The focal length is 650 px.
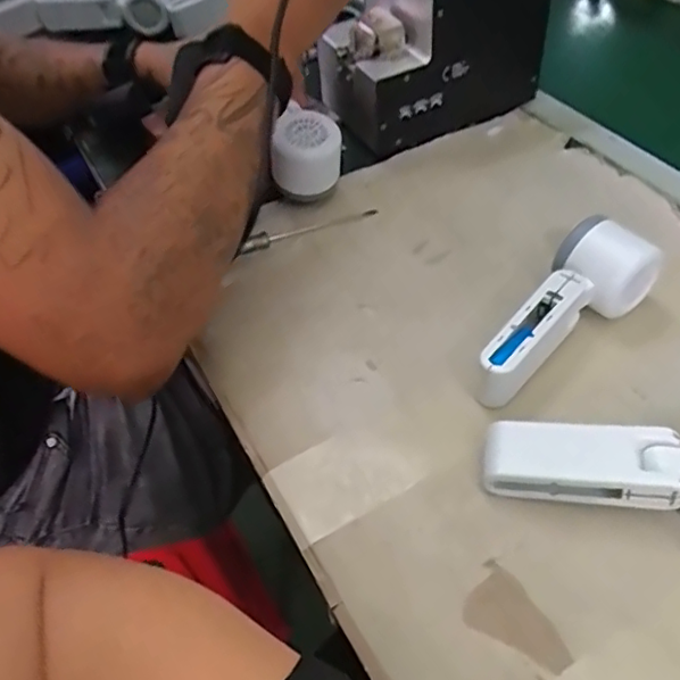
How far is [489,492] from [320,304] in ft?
0.597

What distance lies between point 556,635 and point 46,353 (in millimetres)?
305

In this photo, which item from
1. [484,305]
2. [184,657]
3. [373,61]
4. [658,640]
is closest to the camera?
[184,657]

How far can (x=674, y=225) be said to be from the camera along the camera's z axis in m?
0.508

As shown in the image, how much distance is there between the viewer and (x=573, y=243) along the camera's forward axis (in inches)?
17.58

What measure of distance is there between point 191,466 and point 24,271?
31.0 centimetres

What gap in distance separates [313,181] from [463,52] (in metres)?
0.177

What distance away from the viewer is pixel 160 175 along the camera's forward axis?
36.9 centimetres

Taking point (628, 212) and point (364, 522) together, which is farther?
point (628, 212)

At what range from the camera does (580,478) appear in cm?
35.0

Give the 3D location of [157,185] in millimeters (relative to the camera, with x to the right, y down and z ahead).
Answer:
(-101, -86, 364)

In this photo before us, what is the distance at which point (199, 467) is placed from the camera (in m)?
0.597

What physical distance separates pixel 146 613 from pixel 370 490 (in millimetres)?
160

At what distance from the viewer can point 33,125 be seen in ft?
2.255

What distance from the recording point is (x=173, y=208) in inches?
14.38

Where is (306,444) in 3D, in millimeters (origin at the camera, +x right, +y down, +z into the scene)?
(-21, 64, 404)

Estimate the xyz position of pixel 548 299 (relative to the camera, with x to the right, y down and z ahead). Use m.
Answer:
(0.135, -0.026, 0.422)

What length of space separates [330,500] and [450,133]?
38.3 cm

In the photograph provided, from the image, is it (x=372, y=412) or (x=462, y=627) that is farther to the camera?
(x=372, y=412)

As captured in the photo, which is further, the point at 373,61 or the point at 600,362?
the point at 373,61

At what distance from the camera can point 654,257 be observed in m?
0.428

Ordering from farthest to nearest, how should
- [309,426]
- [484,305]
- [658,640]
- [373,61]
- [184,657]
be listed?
[373,61], [484,305], [309,426], [658,640], [184,657]

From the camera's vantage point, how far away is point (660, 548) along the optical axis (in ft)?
1.156
